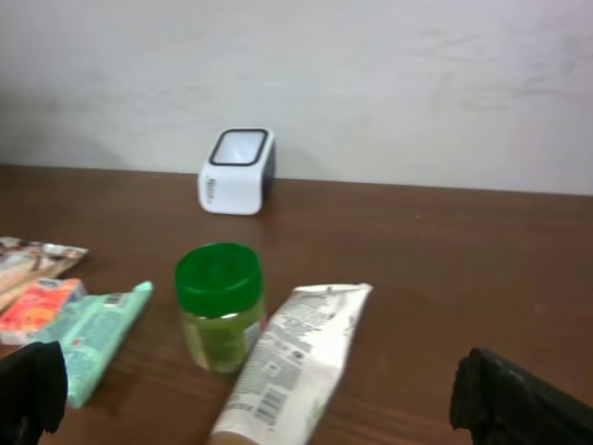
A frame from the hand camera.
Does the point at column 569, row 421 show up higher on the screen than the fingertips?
no
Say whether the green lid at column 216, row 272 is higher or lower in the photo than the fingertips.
higher
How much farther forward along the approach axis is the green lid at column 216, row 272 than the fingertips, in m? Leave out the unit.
0.181
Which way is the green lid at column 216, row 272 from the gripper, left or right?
left
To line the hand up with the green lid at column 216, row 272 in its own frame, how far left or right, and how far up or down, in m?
left 0.028 / down 0.085
